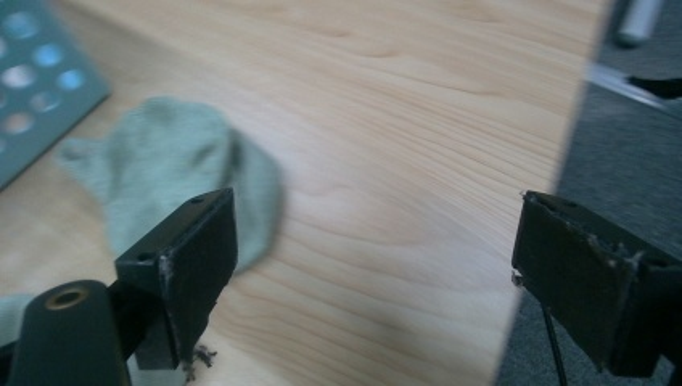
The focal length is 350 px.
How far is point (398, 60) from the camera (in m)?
0.21
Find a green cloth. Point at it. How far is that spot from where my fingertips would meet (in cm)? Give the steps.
Where the fingertips would meet: pixel (368, 213), depth ≈ 11.2 cm
Green cloth: pixel (169, 161), depth ≈ 16.2 cm
Forward = object depth - fingertip depth = 16.2 - 11.2 = 5.0 cm
Right of the fingertips ≈ -8.8 cm
Down from the fingertips ≈ -2.1 cm
Total distance = √(forward² + right² + down²) = √(5.0² + (-8.8)² + (-2.1)²) = 10.3 cm
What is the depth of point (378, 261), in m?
0.16
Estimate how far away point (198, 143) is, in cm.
15.8
